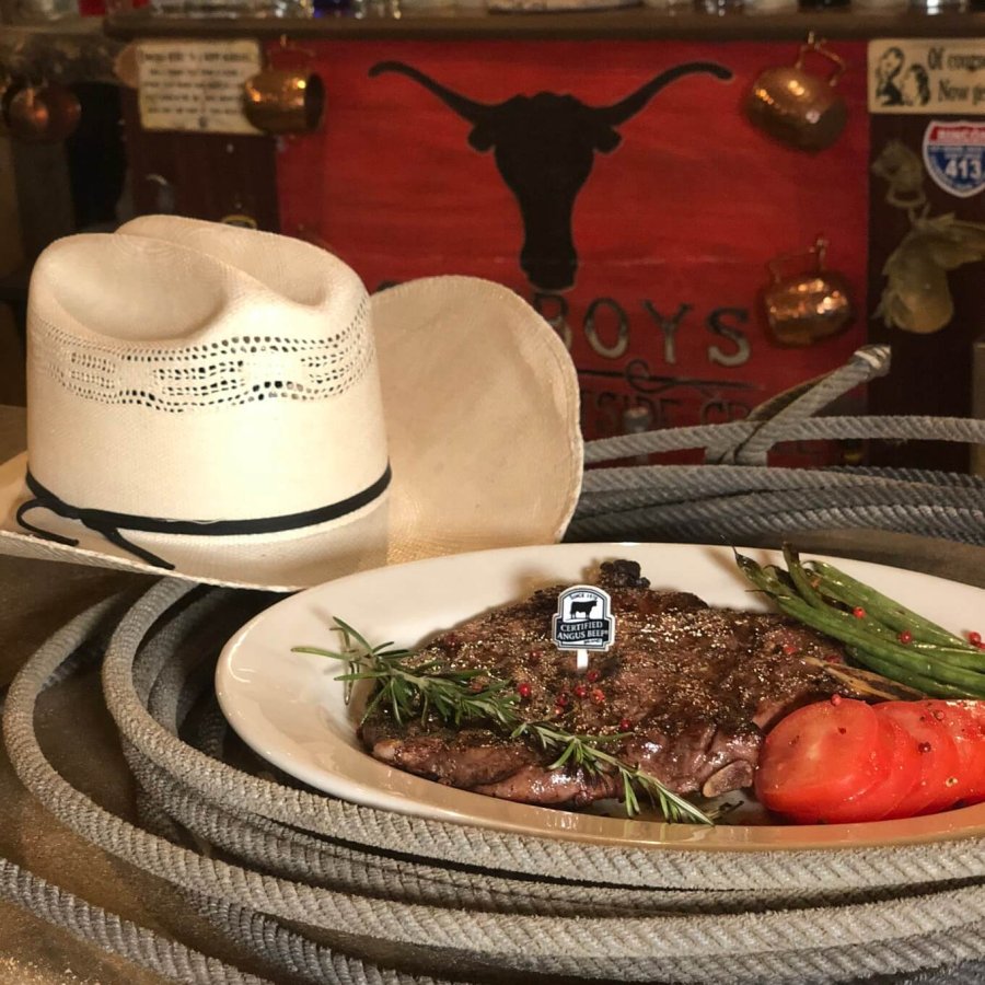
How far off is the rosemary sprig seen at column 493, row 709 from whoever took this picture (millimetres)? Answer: 959
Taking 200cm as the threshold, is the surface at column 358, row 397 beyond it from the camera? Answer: no
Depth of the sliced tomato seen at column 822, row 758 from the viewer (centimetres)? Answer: 91.0
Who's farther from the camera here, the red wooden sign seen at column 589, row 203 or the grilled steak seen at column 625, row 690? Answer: red wooden sign
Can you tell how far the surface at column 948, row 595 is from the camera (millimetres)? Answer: 1037
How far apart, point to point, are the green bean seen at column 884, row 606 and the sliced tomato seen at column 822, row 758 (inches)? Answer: 5.4
